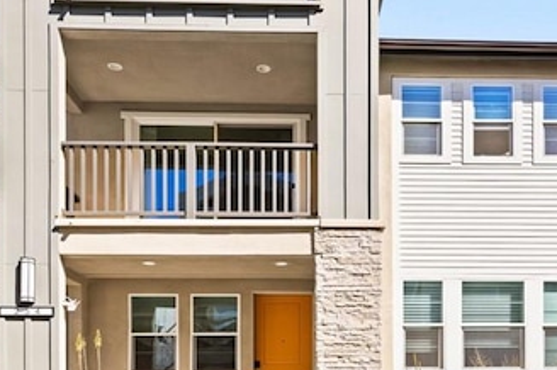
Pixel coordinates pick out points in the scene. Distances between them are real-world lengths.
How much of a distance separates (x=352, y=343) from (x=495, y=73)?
16.5ft

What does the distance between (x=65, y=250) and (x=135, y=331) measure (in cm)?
356

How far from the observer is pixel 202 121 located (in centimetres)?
1534

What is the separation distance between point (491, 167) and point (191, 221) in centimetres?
494

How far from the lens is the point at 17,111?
482 inches

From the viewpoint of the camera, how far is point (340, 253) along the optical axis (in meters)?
12.1

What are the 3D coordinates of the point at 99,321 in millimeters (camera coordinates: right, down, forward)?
(-3013, 2299, 15409)

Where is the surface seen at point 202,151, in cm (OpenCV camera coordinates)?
(-118, -52, 1417)

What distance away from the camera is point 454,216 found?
46.3 feet

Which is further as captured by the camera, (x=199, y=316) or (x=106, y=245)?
(x=199, y=316)

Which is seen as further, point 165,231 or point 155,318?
point 155,318

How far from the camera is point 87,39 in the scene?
41.5 ft

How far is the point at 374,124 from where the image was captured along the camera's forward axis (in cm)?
1225

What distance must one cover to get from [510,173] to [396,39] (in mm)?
2783

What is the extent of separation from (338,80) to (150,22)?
2.69 metres

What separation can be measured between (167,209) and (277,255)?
7.53 ft

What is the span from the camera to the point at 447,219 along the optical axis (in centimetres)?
1413

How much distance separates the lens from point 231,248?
1237cm

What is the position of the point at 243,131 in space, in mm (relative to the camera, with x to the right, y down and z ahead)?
(-597, -924, 15553)

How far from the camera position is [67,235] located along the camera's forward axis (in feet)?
40.3
